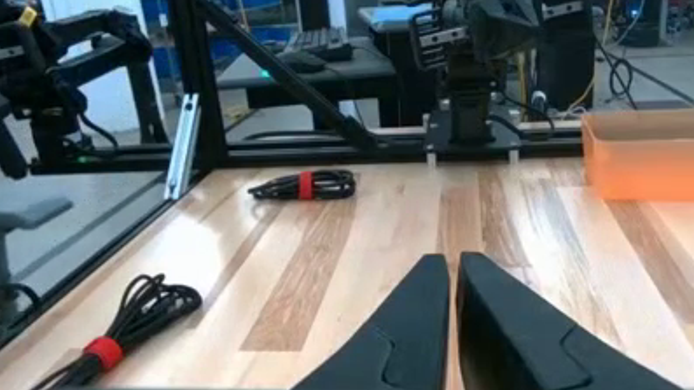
As far as I can tell, the orange bin @ [686, 151] is 53.9 cm from the camera.
Measured from the camera, the point at [638, 217] is 54.1 cm away.
Out of the point at [159, 354] and the point at [679, 14], the one further from the camera is the point at [679, 14].
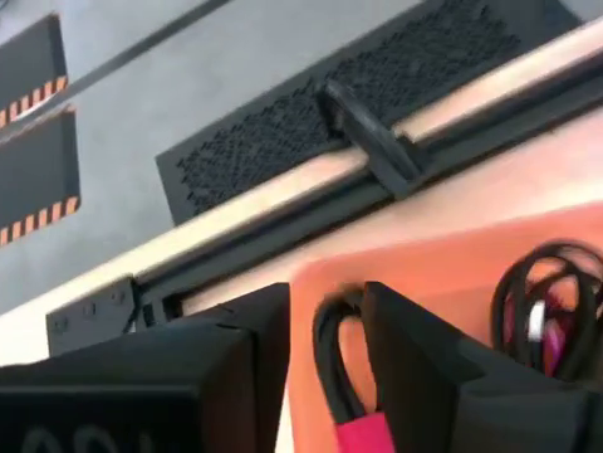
As far as I can tell, the point at [334, 238] is 22.4 cm from the camera.
Measured from the camera, the point at [476, 209] is 20.5 cm away.
Out of the point at [297, 227] and the point at [214, 82], the one further from the camera is the point at [214, 82].
